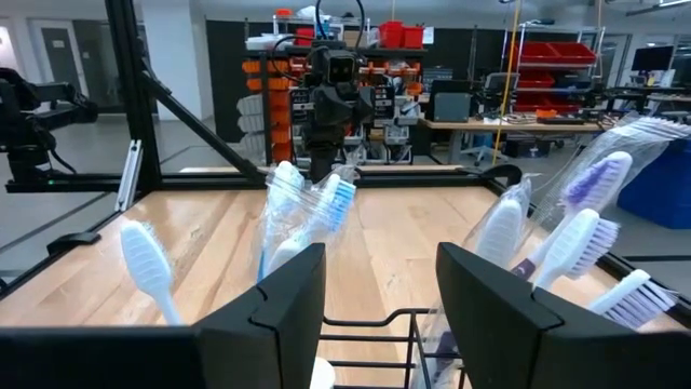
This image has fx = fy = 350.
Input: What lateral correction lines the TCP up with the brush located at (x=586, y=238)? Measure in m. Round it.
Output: right: 0.09m
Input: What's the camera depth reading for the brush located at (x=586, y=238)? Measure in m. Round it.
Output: roughly 0.14m
